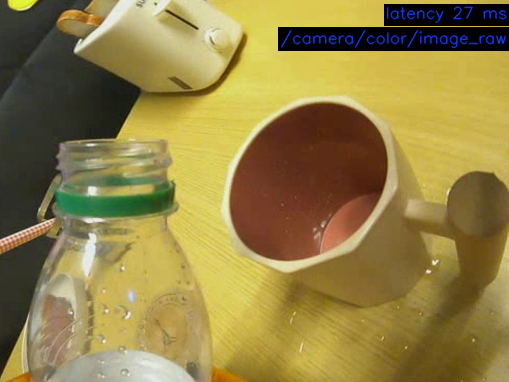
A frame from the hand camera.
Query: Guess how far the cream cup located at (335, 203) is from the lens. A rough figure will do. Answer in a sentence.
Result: The scene depth at the cream cup located at (335, 203) is 8 inches.
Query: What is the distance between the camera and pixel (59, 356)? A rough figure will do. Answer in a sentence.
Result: From the viewpoint of this photo, pixel (59, 356) is 3 inches away.
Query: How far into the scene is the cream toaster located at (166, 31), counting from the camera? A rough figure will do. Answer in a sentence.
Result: Relative to the camera, the cream toaster located at (166, 31) sits at a depth of 14 inches.
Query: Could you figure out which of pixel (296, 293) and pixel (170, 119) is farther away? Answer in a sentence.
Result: Of pixel (296, 293) and pixel (170, 119), the camera is farther from pixel (170, 119).
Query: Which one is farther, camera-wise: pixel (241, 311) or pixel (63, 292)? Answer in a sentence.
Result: Of pixel (241, 311) and pixel (63, 292), the camera is farther from pixel (241, 311).
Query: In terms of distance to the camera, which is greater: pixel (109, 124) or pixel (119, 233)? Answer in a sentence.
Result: In terms of distance to the camera, between pixel (109, 124) and pixel (119, 233) the larger belongs to pixel (109, 124).
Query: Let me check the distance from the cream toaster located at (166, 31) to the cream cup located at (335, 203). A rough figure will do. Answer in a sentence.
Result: Measured point to point, the cream toaster located at (166, 31) and the cream cup located at (335, 203) are 11 inches apart.
